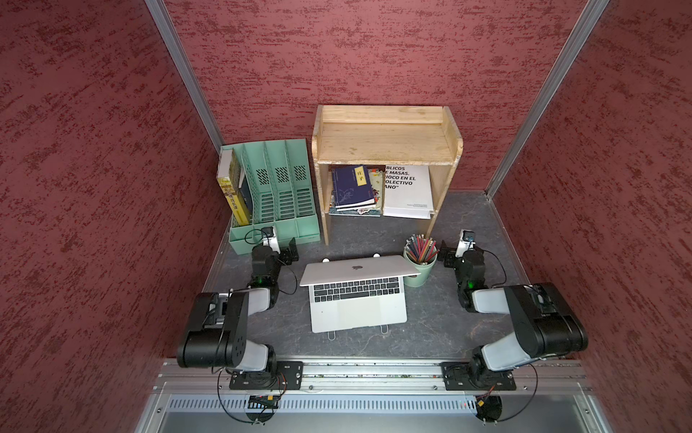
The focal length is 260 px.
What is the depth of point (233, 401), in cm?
71.7
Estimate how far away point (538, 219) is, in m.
0.95
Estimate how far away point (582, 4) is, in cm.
72.5
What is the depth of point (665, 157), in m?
0.57
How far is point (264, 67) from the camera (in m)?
0.84
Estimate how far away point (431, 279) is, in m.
0.95
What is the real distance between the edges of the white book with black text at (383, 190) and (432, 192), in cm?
16.2
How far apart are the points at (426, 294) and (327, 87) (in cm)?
79.5
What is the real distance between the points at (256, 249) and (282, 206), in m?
0.46
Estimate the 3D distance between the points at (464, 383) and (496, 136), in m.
0.89
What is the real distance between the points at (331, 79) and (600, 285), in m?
1.00
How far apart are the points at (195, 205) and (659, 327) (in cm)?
131.7
